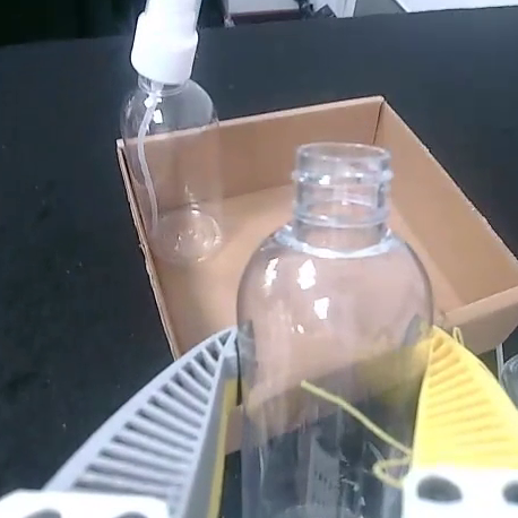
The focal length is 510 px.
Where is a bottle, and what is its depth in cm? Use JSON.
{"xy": [175, 181], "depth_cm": 22.8}
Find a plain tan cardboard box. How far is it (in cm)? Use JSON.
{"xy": [492, 311], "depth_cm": 20.4}
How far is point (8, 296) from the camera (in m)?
0.259
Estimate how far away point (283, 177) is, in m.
0.308
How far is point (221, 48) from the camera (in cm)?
42.7
